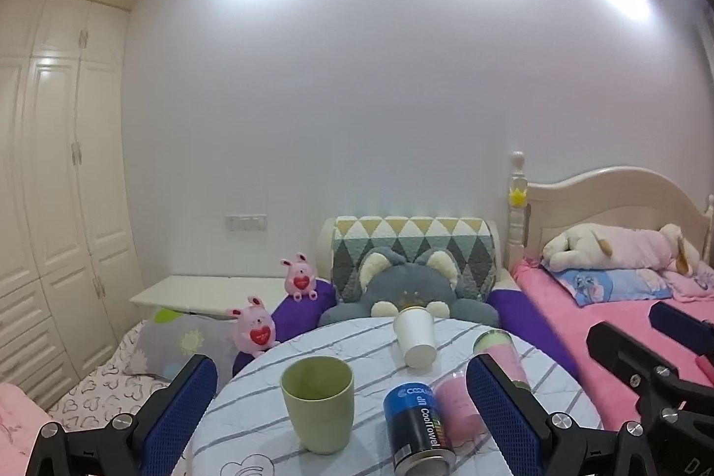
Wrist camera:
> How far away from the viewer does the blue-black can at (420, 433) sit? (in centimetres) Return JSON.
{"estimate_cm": 26.6}
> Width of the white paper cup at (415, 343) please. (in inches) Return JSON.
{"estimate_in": 2.4}
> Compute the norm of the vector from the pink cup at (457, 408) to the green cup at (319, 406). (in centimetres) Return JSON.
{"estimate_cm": 16.1}
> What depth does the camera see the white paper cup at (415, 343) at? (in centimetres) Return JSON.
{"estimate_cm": 44.5}
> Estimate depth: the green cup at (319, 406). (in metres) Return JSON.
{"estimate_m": 0.275}
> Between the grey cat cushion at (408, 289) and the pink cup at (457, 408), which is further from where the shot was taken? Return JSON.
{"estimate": "grey cat cushion"}
